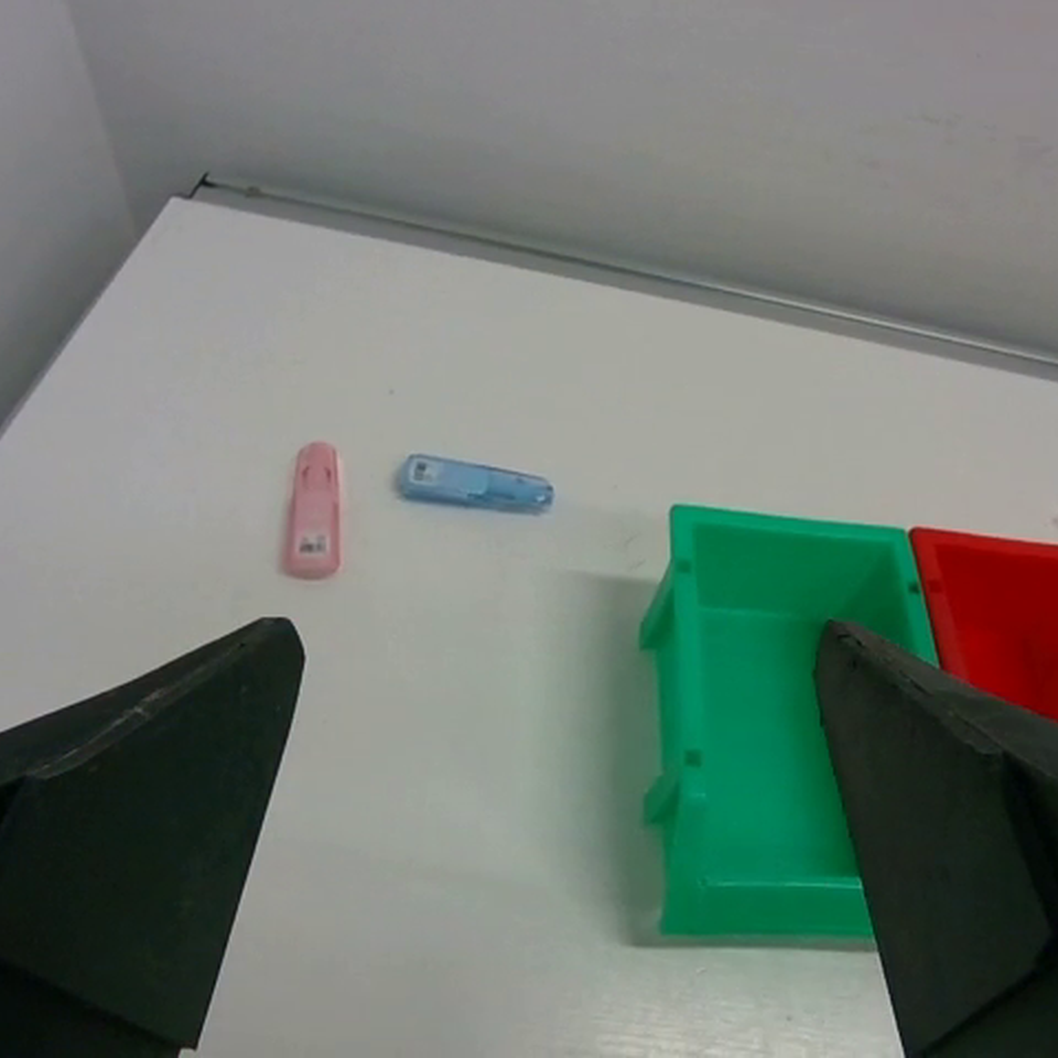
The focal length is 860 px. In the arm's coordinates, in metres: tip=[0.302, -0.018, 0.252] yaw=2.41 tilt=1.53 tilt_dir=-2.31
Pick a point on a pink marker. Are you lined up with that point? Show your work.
Pink marker: pixel (314, 516)
Going straight down, the gripper lands at: (478, 951)
Offset right in the image ≈ -0.102 m
Offset up in the image ≈ 0.202 m
Image right, in the arm's axes = (cos(yaw), sin(yaw)) = (cos(2.41), sin(2.41)) = (-0.744, 0.668)
Image up, in the arm's axes = (-sin(yaw), cos(yaw)) = (-0.668, -0.744)
Move = offset right × image right + offset up × image up = -0.102 × (-0.744, 0.668) + 0.202 × (-0.668, -0.744) = (-0.059, -0.218) m
Goal = tip + move = (0.302, -0.018) + (-0.059, -0.218) = (0.243, -0.236) m
Distance to move = √((-0.059)² + (-0.218)²) = 0.226 m
Lined up (within 0.02 m)? 0.226 ≥ 0.02, so no
